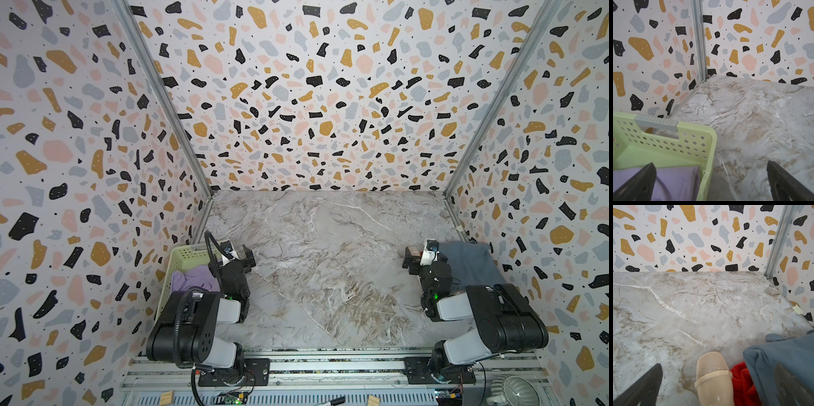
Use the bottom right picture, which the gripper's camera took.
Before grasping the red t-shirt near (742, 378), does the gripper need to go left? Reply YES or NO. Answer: NO.
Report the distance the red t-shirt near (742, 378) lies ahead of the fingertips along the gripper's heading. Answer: Still 29 millimetres.
